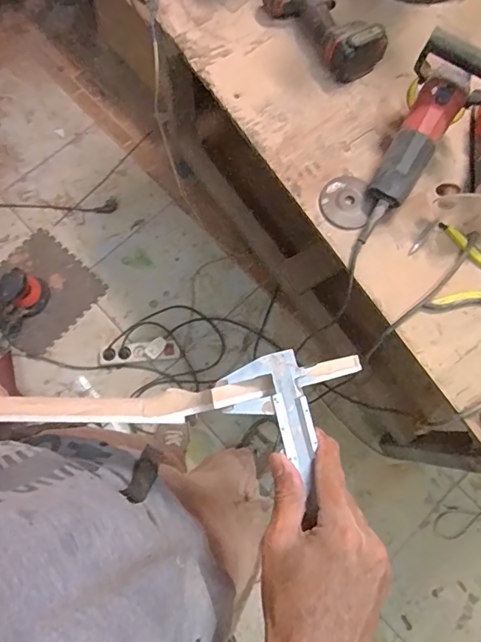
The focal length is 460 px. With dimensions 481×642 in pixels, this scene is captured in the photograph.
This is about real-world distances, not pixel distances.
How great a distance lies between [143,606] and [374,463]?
1130mm

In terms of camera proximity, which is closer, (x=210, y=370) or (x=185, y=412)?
(x=185, y=412)

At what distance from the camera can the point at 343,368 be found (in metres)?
0.433

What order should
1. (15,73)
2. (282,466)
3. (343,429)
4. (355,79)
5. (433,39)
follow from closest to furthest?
(282,466)
(433,39)
(355,79)
(343,429)
(15,73)

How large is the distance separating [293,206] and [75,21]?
1.074 metres

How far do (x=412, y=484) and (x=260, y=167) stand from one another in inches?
40.17

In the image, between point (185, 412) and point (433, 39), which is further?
point (433, 39)

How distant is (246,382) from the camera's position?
0.376m

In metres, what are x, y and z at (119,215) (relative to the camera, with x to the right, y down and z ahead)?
(-0.385, -0.335, 1.452)

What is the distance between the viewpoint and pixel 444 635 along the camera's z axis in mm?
1207

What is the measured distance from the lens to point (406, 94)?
761 millimetres

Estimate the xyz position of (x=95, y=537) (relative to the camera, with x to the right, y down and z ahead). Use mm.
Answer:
(-100, 150, 324)

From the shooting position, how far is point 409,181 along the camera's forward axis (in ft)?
2.176

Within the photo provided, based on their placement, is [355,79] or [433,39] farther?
[355,79]

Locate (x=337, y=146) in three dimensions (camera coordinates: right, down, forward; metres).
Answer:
(0.159, -0.287, 0.744)

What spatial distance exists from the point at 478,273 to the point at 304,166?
1.036 ft

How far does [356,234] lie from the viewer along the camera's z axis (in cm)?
70.1

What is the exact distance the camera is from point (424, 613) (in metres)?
1.218

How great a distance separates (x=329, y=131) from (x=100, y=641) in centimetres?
72.9

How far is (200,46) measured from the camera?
77.2 centimetres

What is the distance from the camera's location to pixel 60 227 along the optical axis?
1439mm

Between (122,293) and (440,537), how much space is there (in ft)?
3.727

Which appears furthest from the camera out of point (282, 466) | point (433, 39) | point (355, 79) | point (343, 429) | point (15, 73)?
point (15, 73)
